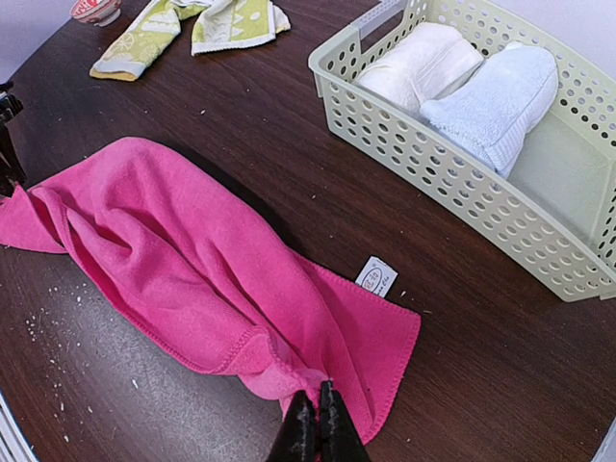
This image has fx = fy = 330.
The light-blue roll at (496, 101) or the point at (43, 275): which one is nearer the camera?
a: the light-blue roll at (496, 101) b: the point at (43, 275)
a
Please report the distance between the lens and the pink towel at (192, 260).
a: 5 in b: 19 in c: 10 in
c
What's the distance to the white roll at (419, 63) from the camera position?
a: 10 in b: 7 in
a
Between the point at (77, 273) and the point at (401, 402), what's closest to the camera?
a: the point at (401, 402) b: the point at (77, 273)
a
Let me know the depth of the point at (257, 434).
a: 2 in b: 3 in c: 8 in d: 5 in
c
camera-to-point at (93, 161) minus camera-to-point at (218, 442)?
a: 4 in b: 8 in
a
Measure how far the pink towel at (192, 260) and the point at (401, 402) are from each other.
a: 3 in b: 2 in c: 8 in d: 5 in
c
